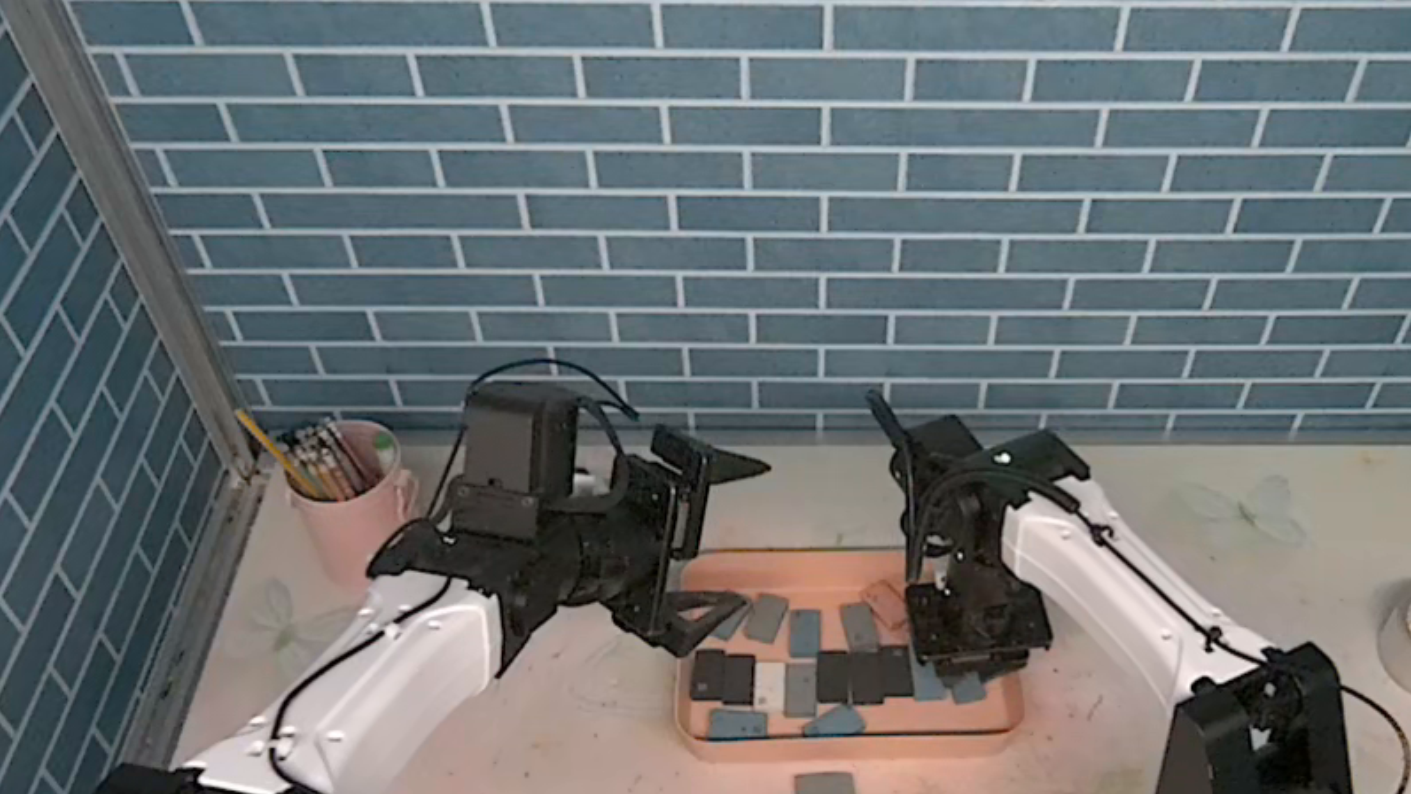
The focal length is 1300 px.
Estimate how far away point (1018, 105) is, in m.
1.00
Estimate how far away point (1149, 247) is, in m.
1.11
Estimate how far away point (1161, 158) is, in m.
1.04
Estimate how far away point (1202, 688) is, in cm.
68.3
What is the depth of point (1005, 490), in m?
0.80
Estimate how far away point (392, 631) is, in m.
0.60
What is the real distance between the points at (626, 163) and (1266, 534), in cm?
64.4
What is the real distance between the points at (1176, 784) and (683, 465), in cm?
34.6
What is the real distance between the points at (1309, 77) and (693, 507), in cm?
59.0
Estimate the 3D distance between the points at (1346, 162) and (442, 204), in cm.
73.5
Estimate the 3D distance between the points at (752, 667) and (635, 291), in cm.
34.9
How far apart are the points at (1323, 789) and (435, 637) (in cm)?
46.9
